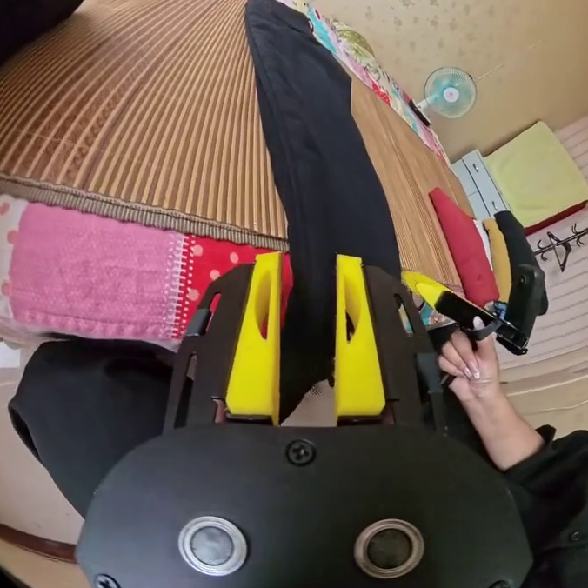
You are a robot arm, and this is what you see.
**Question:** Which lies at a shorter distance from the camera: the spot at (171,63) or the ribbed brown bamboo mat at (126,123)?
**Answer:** ribbed brown bamboo mat at (126,123)

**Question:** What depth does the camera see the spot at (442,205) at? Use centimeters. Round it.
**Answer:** 72

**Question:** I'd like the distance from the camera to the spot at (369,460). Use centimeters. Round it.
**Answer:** 5

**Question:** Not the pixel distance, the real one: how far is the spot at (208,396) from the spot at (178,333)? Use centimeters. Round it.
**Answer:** 15

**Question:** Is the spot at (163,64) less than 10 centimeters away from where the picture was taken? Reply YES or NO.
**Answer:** NO

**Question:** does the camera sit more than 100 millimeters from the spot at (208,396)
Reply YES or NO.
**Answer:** NO

